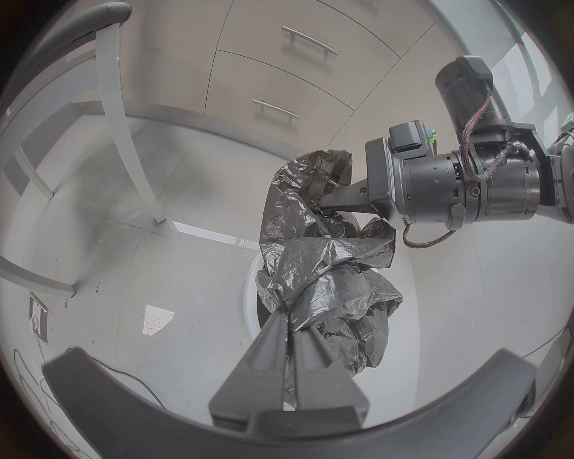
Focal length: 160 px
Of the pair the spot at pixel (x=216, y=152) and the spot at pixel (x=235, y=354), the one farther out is the spot at pixel (x=216, y=152).
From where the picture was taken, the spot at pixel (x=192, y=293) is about 315 millimetres away.
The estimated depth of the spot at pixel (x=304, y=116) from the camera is 438 millimetres.
